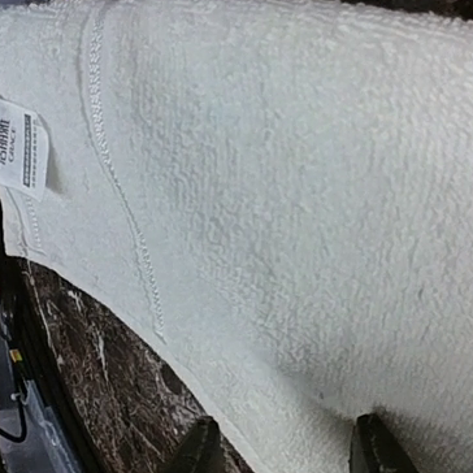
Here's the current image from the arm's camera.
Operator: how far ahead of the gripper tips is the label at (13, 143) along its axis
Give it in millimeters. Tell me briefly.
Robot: 65 mm in the pointing direction.
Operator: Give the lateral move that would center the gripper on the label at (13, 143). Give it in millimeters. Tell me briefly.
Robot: Best guess: 93 mm to the left.
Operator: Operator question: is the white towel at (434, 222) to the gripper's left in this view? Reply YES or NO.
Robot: NO
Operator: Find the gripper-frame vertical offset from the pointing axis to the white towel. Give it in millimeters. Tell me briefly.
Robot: Approximately 56 mm up.
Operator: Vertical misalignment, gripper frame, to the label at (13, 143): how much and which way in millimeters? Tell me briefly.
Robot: Target offset 51 mm up.
